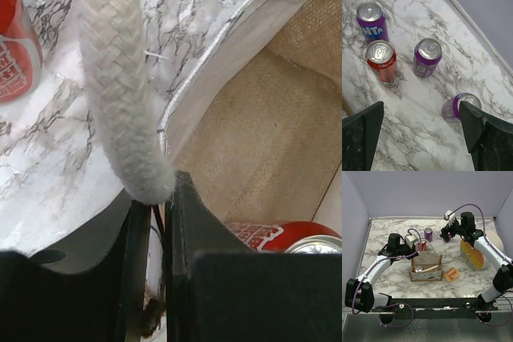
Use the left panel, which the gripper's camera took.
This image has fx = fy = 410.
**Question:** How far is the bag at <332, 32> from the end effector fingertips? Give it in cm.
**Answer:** 16.3cm

